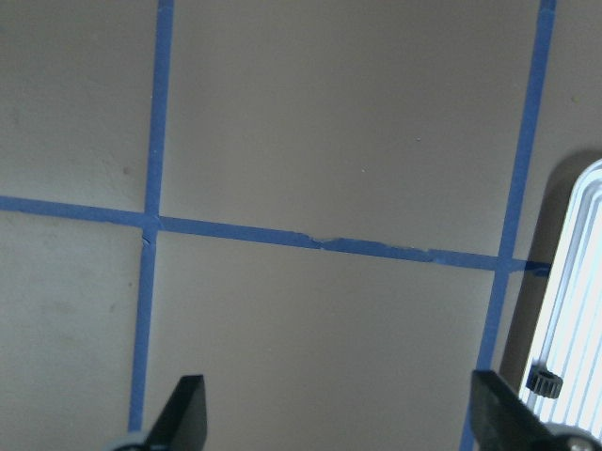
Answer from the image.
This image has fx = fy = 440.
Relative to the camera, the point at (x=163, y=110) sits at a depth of 29 cm.
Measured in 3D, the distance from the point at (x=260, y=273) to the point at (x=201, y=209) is 6 cm.
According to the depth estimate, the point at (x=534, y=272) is 30 cm from the camera.
